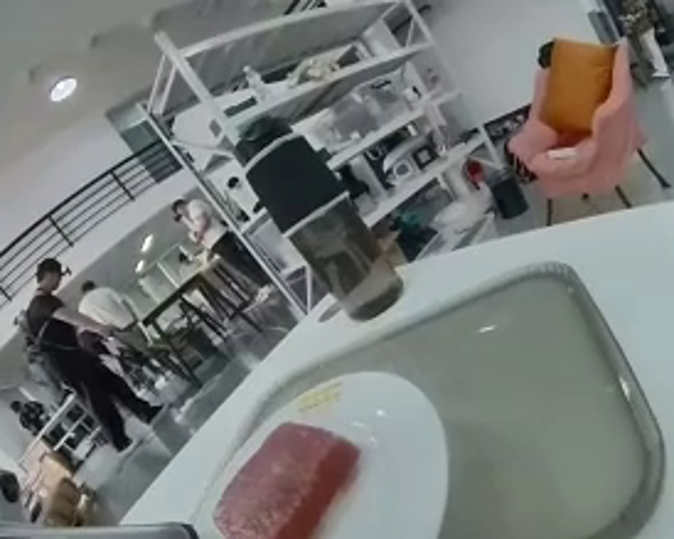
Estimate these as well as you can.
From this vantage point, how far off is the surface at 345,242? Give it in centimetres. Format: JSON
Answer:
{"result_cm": 43.1}
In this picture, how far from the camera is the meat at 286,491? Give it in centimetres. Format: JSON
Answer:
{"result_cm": 13.0}
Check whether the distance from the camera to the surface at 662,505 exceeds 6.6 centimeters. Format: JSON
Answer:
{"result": true}
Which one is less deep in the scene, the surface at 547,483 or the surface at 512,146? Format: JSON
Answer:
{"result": "surface at 547,483"}
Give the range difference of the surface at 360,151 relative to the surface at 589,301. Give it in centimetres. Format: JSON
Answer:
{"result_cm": 204.8}
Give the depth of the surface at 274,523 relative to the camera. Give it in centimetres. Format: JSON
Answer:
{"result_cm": 12.2}
